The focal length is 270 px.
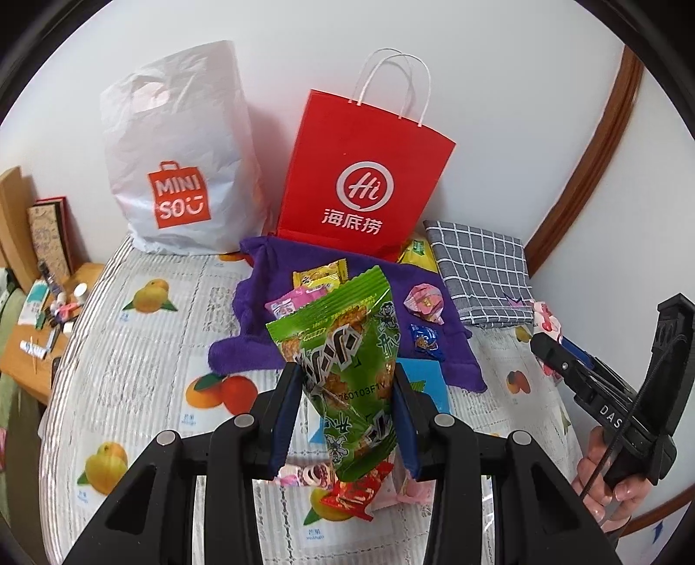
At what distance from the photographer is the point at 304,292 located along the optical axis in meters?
0.34

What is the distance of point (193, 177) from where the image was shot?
0.916 ft

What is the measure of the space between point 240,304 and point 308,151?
0.22 meters

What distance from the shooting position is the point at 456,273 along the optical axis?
1.582 ft

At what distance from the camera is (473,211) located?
1.818 feet

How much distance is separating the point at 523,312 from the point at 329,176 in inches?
20.67

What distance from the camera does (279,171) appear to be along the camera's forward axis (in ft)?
1.43

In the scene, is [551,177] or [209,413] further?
[551,177]

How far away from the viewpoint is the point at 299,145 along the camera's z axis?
0.31 metres

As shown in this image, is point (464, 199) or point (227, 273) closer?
point (227, 273)

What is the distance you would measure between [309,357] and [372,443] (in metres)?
0.05

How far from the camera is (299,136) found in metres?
0.30

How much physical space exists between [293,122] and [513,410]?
2.026 ft

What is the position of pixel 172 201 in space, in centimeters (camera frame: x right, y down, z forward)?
(-24.0, -14.1, 30.0)

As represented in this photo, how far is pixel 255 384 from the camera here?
283 mm

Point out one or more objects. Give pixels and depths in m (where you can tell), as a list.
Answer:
- red paper bag (361, 187): 0.369 m
- green snack packet (348, 348): 0.101 m
- red wrapper (356, 491): 0.203 m
- purple cloth (261, 335)
- white plastic bag (178, 157): 0.249 m
- fruit-print table cover (143, 378): 0.233 m

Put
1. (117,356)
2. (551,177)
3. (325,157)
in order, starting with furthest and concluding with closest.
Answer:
1. (551,177)
2. (325,157)
3. (117,356)

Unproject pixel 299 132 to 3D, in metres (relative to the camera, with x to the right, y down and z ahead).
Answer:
(-0.057, -0.222, 0.297)
